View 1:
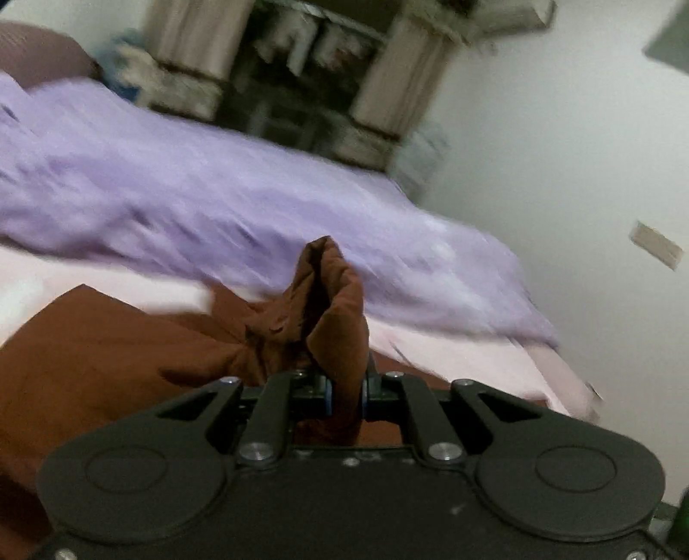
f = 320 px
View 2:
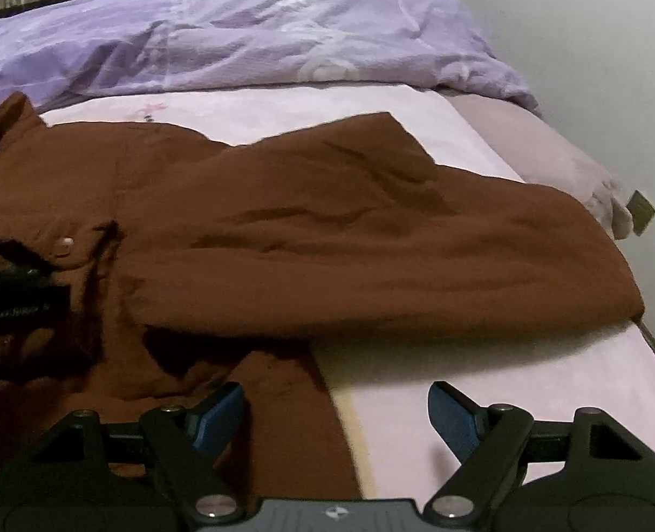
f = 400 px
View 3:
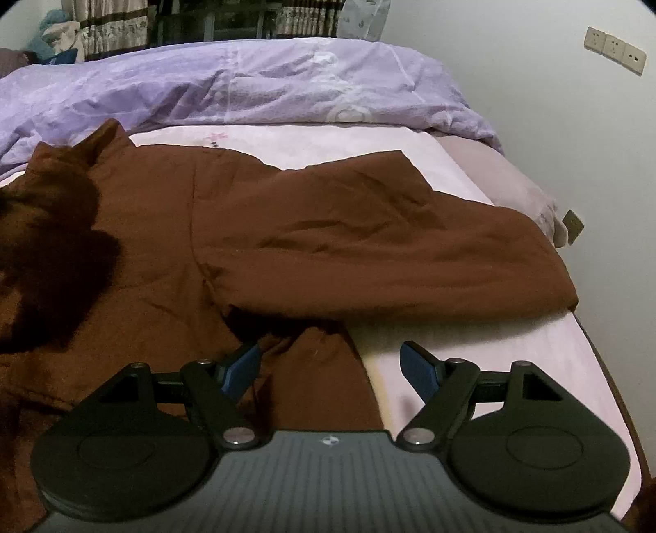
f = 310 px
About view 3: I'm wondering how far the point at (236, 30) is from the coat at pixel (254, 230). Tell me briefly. Straight line: 143.9 in.
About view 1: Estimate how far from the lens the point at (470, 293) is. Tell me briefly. It's 26.6 in away.
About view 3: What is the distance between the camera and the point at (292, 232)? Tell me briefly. About 8.5 in.
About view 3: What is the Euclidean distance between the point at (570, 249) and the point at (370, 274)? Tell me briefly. I get 39.7 in.
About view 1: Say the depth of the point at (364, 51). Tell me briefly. About 96.4 in from the camera.
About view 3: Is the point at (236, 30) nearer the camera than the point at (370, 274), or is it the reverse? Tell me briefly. The point at (370, 274) is closest.
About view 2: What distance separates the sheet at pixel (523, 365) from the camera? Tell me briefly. Around 8.1 in.
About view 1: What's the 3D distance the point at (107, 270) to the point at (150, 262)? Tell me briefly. 2.8 in
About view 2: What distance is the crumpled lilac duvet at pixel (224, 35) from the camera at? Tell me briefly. Looks like 17.0 in.
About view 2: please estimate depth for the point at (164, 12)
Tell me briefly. I'd estimate 19.6 in.
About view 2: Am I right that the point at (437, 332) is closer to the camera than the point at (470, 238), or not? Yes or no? Yes.
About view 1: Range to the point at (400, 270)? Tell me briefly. It's 22.1 in away.
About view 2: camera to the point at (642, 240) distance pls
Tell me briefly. Looks like 31.4 in.
